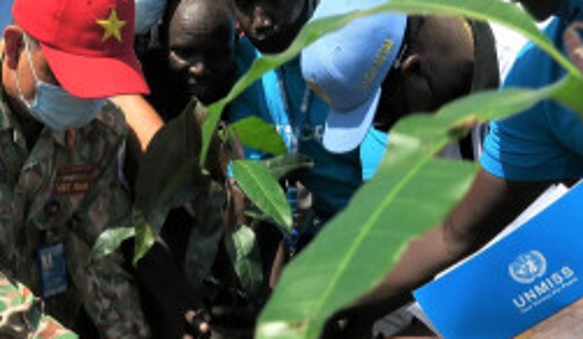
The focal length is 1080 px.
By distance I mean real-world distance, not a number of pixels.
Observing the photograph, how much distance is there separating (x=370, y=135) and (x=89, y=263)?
877 mm

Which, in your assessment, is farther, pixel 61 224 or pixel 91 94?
pixel 61 224

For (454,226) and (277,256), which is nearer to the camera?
(454,226)

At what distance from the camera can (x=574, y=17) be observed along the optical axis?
2.16 metres

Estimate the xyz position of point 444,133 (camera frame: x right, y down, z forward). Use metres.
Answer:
(0.10, -0.02, 0.75)

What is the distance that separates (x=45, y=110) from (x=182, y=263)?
70 cm

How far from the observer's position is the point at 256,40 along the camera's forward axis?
334 centimetres

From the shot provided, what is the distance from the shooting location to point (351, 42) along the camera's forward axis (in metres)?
2.92

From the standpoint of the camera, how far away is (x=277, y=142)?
2.57 m

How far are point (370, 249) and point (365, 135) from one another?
238cm

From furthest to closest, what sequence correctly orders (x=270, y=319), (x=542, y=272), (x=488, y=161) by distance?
(x=488, y=161) → (x=542, y=272) → (x=270, y=319)

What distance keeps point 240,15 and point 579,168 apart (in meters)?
1.27

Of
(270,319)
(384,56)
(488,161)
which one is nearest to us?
(270,319)

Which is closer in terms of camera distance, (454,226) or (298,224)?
(454,226)

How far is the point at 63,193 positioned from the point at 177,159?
350 mm

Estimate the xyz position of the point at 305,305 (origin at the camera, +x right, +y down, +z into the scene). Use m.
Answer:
(0.01, 0.08, 0.67)

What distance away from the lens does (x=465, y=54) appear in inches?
120

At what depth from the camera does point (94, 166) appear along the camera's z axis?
2924 mm

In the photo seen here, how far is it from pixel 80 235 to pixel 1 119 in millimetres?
472

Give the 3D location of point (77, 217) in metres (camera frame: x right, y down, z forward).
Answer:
(-0.60, 0.13, 3.00)

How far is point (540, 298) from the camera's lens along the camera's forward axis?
2.01 metres

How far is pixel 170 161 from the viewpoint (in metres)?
2.78

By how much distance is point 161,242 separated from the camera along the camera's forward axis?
2.99 m
